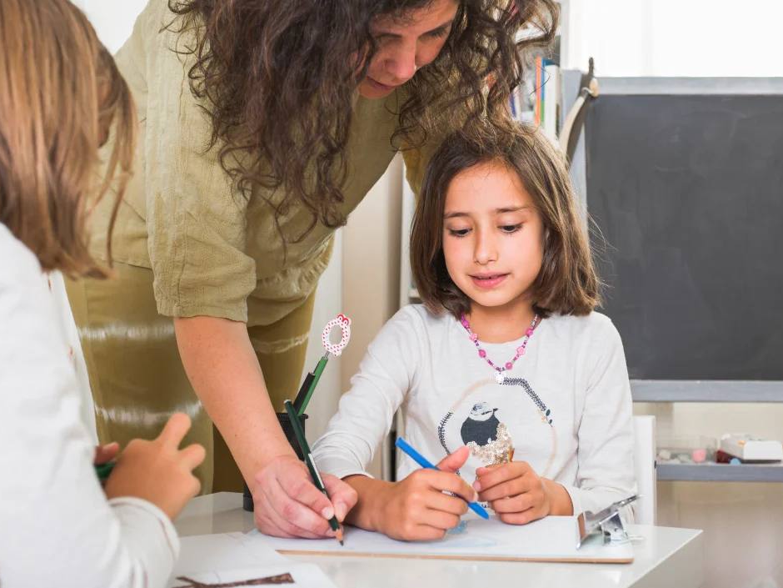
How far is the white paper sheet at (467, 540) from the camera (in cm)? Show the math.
Edges: (260, 542), (630, 542)
Physical span ≈ 30.2 cm
Span in the image = 630 − 260 = 370 px
Focal length ≈ 820 px
Depth = focal length × physical span ÷ span in the image = 820 × 30.2 ÷ 370 = 66.9 cm
